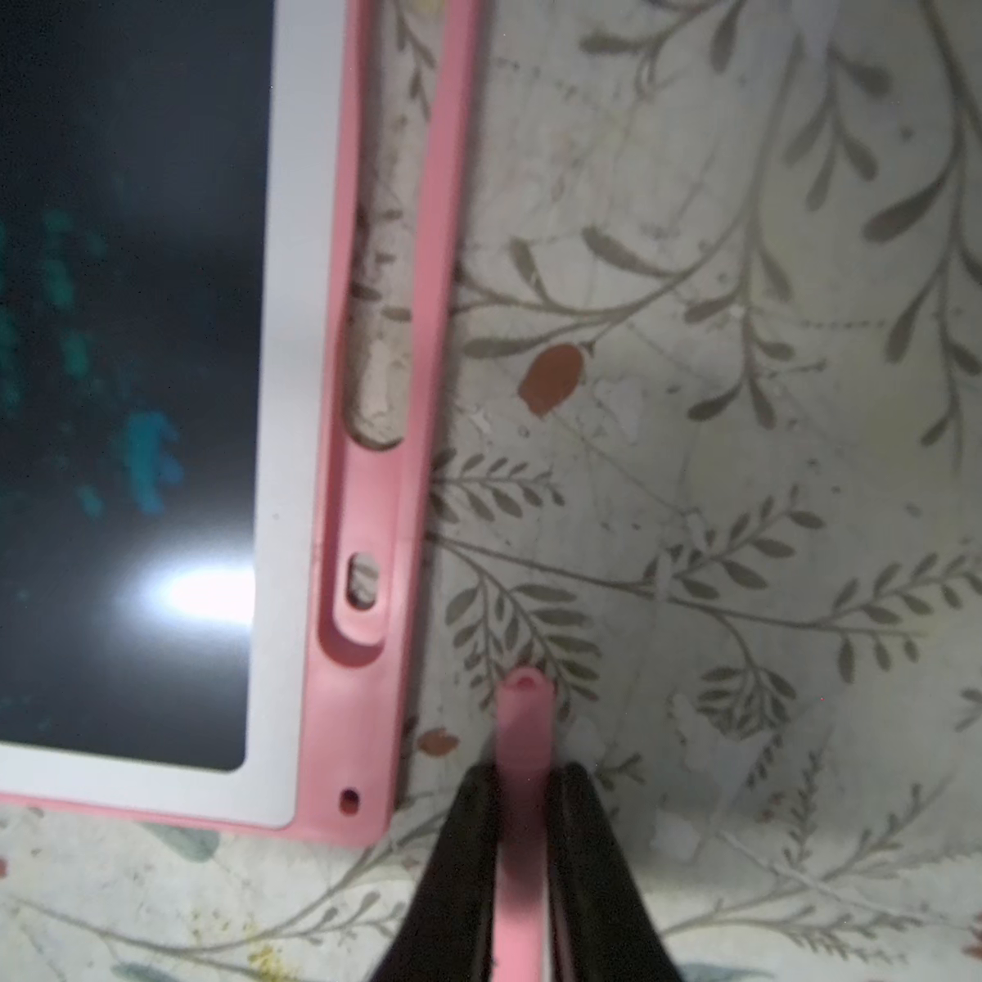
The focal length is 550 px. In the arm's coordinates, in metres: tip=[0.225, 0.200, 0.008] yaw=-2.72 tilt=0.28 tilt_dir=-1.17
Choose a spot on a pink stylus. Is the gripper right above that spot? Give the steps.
Pink stylus: pixel (523, 722)
Going straight down, the gripper lands at: (536, 796)
Gap right in the image: about -0.002 m
Gap up in the image: about 0.014 m
Image right, in the arm's axes = (cos(yaw), sin(yaw)) = (cos(-2.72), sin(-2.72)) = (-0.912, -0.409)
Image up, in the arm's axes = (-sin(yaw), cos(yaw)) = (0.409, -0.912)
Move = gap right * image right + gap up * image up = -0.002 * (-0.912, -0.409) + 0.014 * (0.409, -0.912) = (0.008, -0.012) m
Target = tip + move = (0.225, 0.200) + (0.008, -0.012) = (0.233, 0.188) m
Distance to move = sqrt(0.008^2 + (-0.012)^2) = 0.014 m
Lined up (within 0.02 m)? 0.014 < 0.02, so yes
